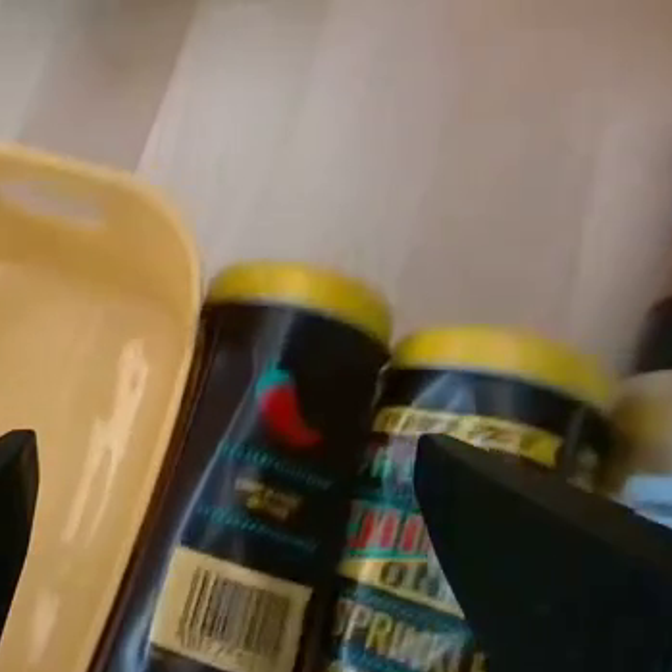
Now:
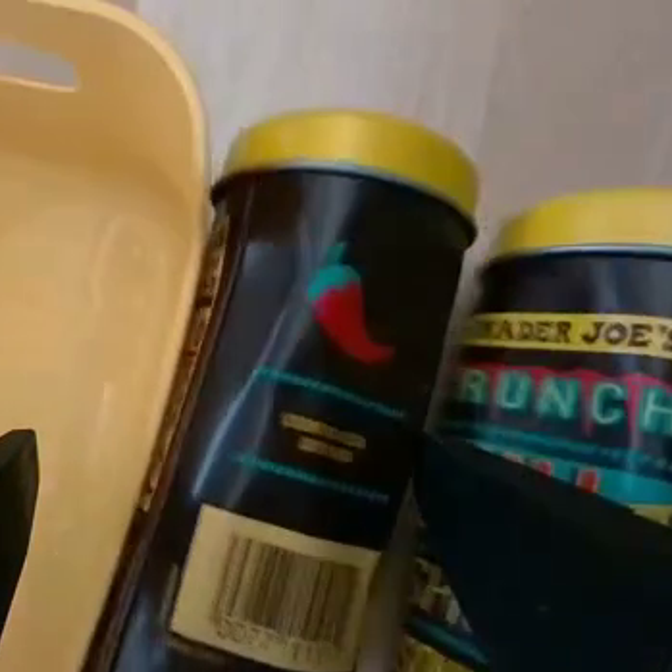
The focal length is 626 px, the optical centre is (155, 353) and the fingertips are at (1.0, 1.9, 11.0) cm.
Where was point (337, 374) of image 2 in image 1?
[279, 451]
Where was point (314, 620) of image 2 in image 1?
[255, 638]
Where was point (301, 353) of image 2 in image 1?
[253, 434]
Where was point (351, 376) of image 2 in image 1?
[290, 453]
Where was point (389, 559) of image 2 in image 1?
[319, 595]
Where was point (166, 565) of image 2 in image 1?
[147, 590]
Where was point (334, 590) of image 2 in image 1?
[271, 616]
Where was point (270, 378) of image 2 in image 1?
[230, 452]
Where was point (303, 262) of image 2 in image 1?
[255, 368]
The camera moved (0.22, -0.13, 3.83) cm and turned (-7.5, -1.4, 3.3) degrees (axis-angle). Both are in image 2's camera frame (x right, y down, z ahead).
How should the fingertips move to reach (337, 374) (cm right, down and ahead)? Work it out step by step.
In image 1: (279, 451)
Lens distortion: small
Corrected for the turn = (279, 451) rotated by (7.5, 1.4, -3.3) degrees = (297, 361)
Disparity in x = 297 - 337 = -40 px
Pixels from centre = 297 - 155 = 142 px
Depth = (focal length · move right - pixels from centre · move ahead) / disparity = (626 · 0.22 - 142 · 3.83) / (-40) = (137.72 - 543.86) / (-40) = -406.14 / (-40) = 10.2 cm
Right of the camera = (x - centre x) · depth / focal length = (337 - 155) · 10.2 / 626 = 3.0 cm
Down from the camera = (y - centre y) · depth / focal length = (374 - 353) · 10.2 / 626 = 0.3 cm
From the fingertips = (right, down, depth) - fingertips = (3.0, 0.3, 10.2) - (1.0, 1.9, 11.0) = (2.0, -1.6, -0.8) cm
Between the fingers? maybe
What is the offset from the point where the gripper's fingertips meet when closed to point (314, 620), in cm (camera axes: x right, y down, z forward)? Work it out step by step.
In image 1: (255, 638)
Lens distortion: small
Corrected for the turn = (255, 638) rotated by (7.5, 1.4, -3.3) degrees = (279, 539)
Disparity in y = 539 - 620 = -81 px
Pixels from centre = 539 - 353 = 186 px
Depth = (focal length · move down - pixels from centre · move ahead) / disparity = (626 · (-0.13) - 186 · 3.83) / (-81) = (-81.38 - 712.38) / (-81) = -793.76 / (-81) = 9.8 cm
Right of the camera = (x - centre x) · depth / focal length = (314 - 155) · 9.8 / 626 = 2.5 cm
Down from the camera = (y - centre y) · depth / focal length = (620 - 353) · 9.8 / 626 = 4.2 cm
From the fingertips = (right, down, depth) - fingertips = (2.5, 4.2, 9.8) - (1.0, 1.9, 11.0) = (1.5, 2.3, -1.2) cm
Between the fingers? maybe
